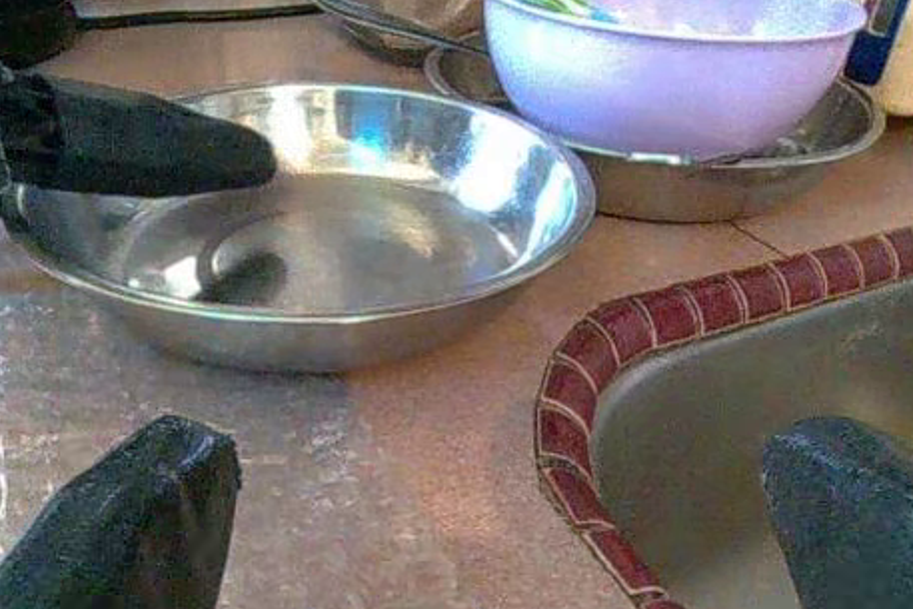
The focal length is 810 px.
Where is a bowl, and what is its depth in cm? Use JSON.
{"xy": [720, 54], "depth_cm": 25.1}
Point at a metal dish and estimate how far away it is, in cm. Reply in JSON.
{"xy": [410, 208], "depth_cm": 27.6}
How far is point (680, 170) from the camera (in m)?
0.264
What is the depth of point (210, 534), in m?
0.089
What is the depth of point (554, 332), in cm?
22.9
